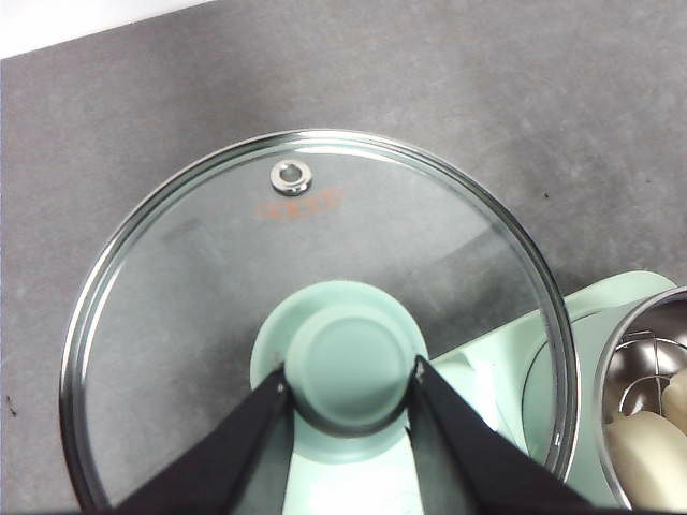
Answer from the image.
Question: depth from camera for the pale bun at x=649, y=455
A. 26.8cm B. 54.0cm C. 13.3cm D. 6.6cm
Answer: A.

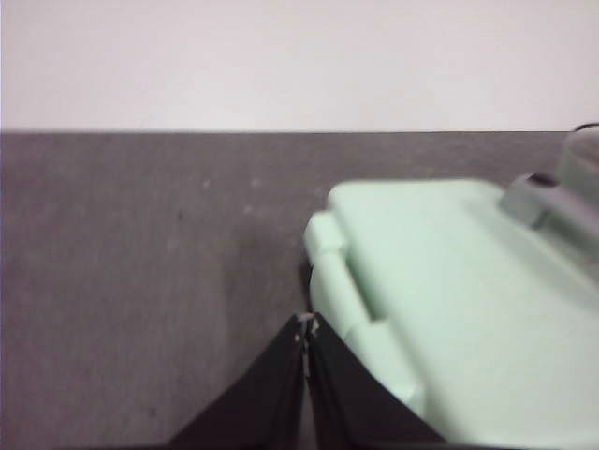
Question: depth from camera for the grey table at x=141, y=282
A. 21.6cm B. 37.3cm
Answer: B.

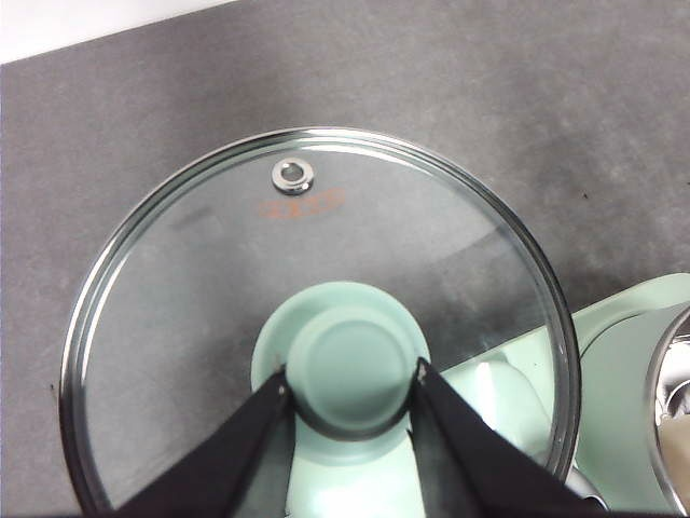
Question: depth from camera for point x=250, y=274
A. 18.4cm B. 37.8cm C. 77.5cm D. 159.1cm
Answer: A.

